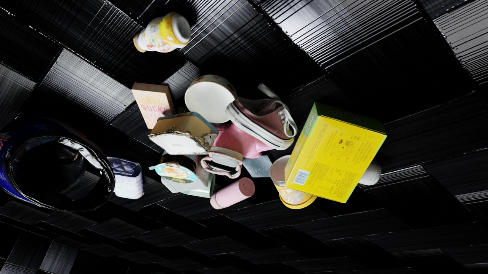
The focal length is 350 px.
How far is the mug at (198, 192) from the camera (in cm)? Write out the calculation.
Edges: (184, 194), (213, 174)
Real size: about 11.6 cm
Size in the image = sqrt((213 - 184)^2 + (194 - 174)^2) = 35 px
Depth = focal length * real size / size in the image = 350 * 11.6 / 35 = 116.0 cm
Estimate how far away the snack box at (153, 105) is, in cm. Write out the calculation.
Edges: (135, 82), (154, 126)
Real size: about 12.0 cm
Size in the image = sqrt((154 - 135)^2 + (126 - 82)^2) = 48 px
Depth = focal length * real size / size in the image = 350 * 12.0 / 48 = 87.5 cm
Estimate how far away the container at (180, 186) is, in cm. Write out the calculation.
Edges: (160, 177), (209, 177)
Real size: about 14.2 cm
Size in the image = 209 - 160 = 49 px
Depth = focal length * real size / size in the image = 350 * 14.2 / 49 = 101.4 cm
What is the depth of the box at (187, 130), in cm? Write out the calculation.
Edges: (148, 134), (218, 134)
Real size: about 16.1 cm
Size in the image = 218 - 148 = 70 px
Depth = focal length * real size / size in the image = 350 * 16.1 / 70 = 80.5 cm
